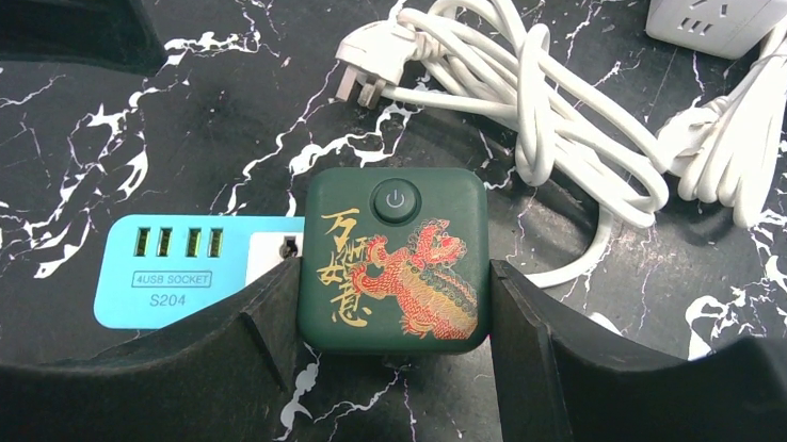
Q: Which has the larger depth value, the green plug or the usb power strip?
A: the usb power strip
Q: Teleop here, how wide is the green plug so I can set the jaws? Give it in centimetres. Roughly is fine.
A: approx. 6 cm
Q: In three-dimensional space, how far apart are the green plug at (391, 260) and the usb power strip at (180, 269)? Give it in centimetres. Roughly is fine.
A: approx. 11 cm
